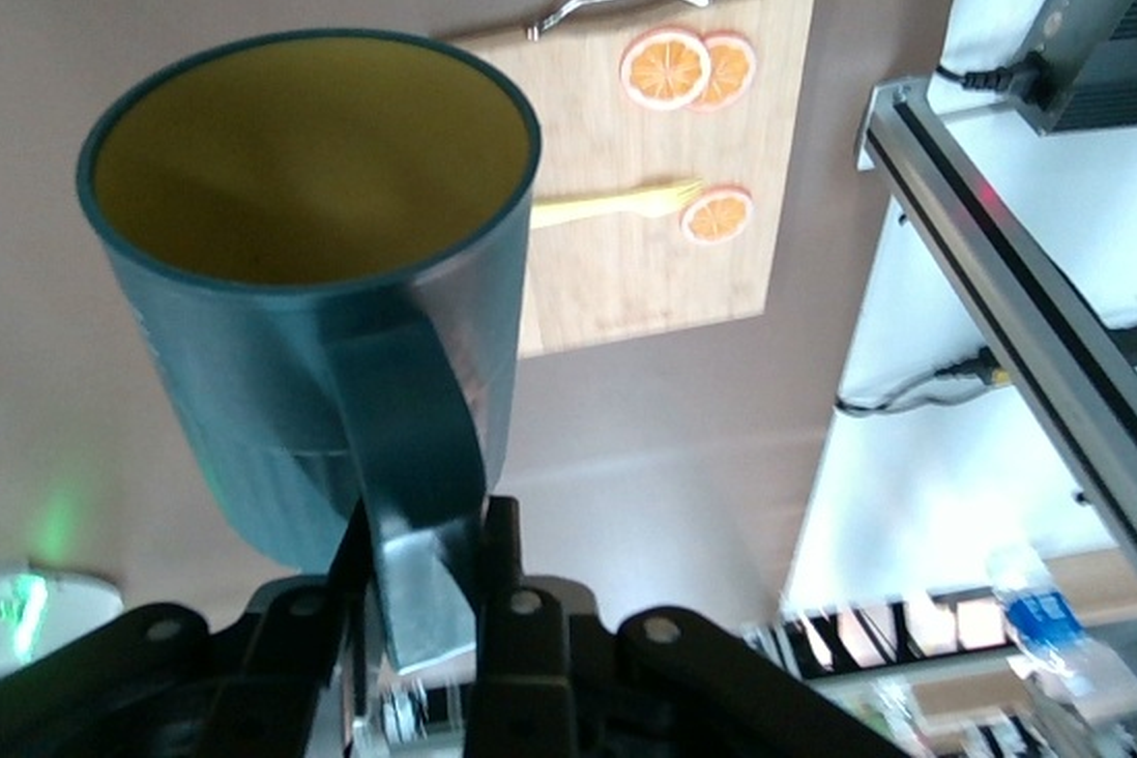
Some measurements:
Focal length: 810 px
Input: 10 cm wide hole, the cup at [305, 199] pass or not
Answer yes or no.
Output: yes
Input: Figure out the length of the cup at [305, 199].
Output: 10.8 cm
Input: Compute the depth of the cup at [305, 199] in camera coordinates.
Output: 18.3 cm
